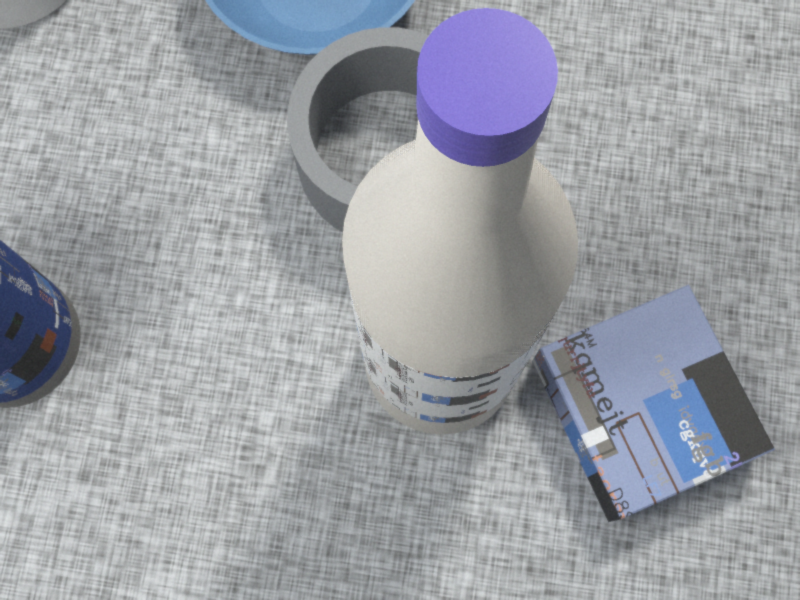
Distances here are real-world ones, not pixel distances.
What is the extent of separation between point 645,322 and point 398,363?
168 mm

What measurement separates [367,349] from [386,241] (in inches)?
4.08

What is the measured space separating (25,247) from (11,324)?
0.354ft

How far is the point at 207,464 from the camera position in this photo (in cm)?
49.6

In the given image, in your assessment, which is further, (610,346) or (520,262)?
(610,346)

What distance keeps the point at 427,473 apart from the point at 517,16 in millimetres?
309

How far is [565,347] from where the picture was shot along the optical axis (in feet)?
1.570

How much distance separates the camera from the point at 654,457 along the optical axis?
465 mm

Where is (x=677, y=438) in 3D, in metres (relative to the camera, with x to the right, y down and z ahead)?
(0.127, 0.063, 0.467)

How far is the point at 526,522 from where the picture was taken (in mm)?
488

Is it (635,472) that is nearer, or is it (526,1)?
(635,472)

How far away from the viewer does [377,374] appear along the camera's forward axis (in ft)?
1.381

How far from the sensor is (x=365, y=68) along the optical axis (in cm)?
51.9

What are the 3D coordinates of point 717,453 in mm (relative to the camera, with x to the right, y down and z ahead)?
(144, 70, 465)

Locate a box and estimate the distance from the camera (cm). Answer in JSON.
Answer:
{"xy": [650, 403], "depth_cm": 47.1}

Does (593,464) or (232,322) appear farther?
(232,322)

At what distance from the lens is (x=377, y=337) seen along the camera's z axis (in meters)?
0.346

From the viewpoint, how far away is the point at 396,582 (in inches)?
18.95
